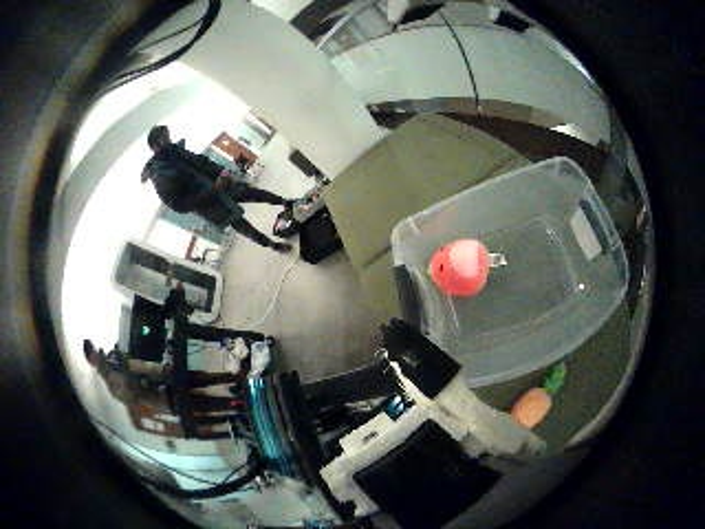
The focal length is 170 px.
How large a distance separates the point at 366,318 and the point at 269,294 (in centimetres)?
117.3

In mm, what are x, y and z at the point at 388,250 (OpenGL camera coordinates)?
(129, 33, -535)

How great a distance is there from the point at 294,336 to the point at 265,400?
3.625ft

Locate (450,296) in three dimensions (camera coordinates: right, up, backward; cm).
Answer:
(25.3, -9.1, -37.0)

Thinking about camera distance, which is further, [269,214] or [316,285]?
[269,214]

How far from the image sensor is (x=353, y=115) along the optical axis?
0.828 m

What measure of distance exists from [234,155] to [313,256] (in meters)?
5.822

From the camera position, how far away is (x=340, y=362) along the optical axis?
968 mm

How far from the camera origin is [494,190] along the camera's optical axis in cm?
23.4

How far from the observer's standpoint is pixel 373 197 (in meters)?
0.657

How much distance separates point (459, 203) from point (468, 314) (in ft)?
0.842

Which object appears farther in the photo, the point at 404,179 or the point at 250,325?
the point at 250,325

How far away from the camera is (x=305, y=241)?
4.743 feet

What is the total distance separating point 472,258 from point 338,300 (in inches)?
38.52

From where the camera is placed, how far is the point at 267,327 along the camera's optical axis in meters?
1.496

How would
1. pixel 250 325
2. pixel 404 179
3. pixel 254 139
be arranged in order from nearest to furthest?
pixel 404 179 < pixel 250 325 < pixel 254 139

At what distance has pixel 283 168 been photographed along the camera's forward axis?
3.343m

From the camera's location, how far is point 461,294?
0.949 ft

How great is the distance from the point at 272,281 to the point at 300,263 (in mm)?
479

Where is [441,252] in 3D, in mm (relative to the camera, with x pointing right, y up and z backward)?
(199, 17, -330)

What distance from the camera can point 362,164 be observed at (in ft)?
2.585

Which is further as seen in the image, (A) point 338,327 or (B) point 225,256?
(B) point 225,256

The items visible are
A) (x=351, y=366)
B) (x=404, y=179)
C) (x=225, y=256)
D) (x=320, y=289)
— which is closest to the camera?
(x=404, y=179)
